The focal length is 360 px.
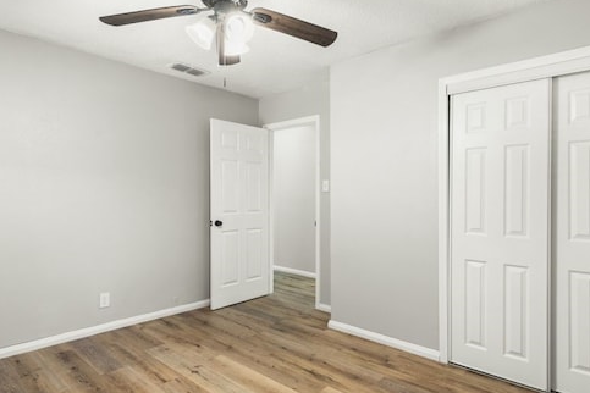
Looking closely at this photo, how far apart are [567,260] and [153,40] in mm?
3377

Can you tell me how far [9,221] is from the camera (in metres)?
2.86

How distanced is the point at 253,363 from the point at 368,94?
7.80ft

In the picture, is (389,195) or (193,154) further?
(193,154)

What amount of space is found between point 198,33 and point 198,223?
2482mm

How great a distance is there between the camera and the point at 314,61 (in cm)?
335

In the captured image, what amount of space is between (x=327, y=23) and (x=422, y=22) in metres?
0.67

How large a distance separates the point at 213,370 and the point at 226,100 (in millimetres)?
2999

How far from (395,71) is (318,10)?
2.89ft

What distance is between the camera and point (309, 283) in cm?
508

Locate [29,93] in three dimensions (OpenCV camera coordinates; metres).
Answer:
(-2.11, -0.82, 2.98)

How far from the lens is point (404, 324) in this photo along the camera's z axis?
285 centimetres

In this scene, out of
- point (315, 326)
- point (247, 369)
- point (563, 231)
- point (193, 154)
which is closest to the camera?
point (563, 231)

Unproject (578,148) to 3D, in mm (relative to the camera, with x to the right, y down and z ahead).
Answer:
(1732, -294, 2111)

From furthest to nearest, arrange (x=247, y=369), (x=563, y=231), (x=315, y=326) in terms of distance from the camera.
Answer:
(x=315, y=326)
(x=247, y=369)
(x=563, y=231)

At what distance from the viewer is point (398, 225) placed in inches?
114

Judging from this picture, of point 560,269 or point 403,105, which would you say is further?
point 403,105

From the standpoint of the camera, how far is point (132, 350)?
9.52 feet

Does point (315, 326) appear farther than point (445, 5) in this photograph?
Yes

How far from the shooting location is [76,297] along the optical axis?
3189 millimetres

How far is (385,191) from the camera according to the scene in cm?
299

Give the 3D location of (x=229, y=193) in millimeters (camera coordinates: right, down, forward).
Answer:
(-743, -31, 4112)

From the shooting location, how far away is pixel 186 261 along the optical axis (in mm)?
3947
